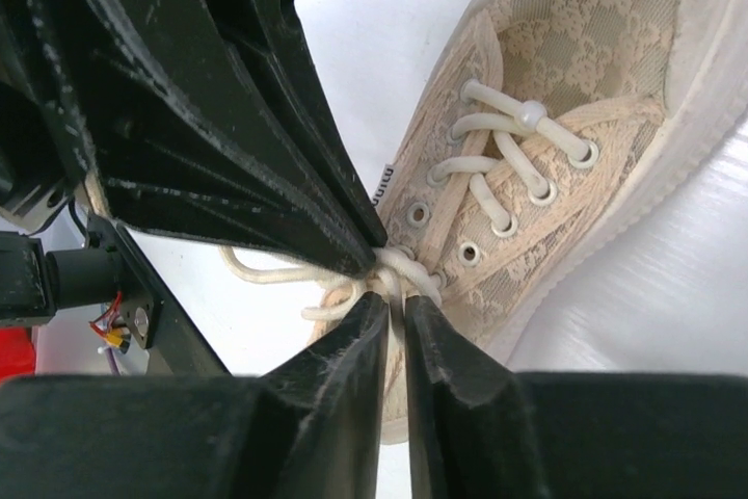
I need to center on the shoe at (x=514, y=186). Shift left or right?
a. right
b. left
a
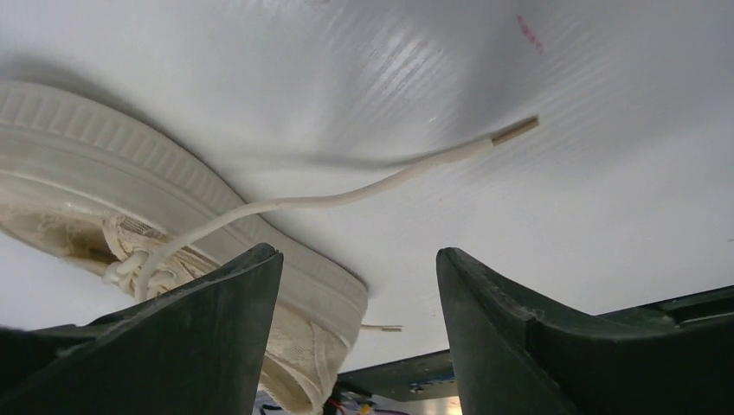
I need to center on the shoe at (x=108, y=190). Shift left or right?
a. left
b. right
a
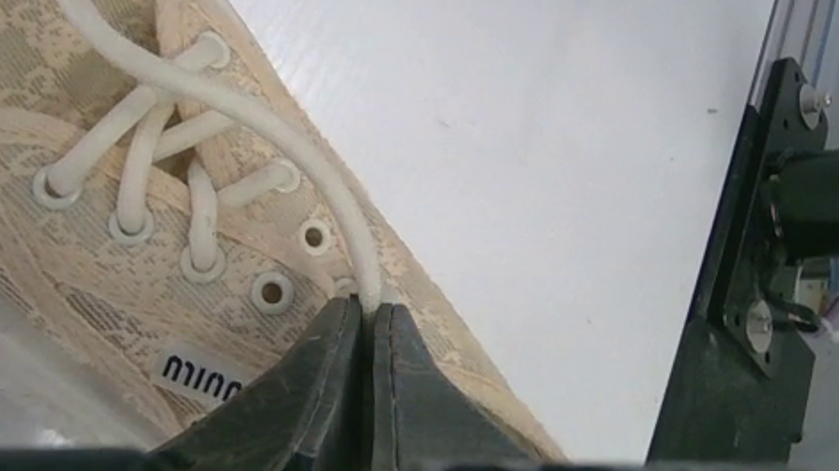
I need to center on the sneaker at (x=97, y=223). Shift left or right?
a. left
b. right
a
